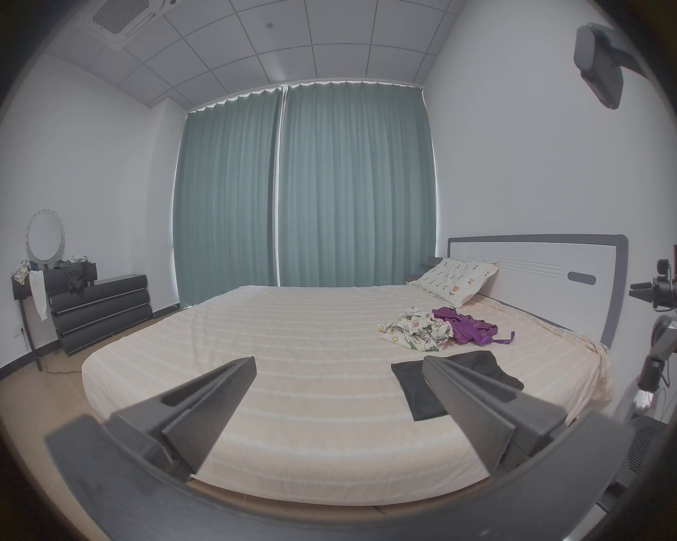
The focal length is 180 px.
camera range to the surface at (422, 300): 1.18 m
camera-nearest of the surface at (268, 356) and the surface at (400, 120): The surface at (268, 356)
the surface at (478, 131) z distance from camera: 0.97 m
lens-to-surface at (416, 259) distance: 1.96 m
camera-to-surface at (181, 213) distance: 1.89 m
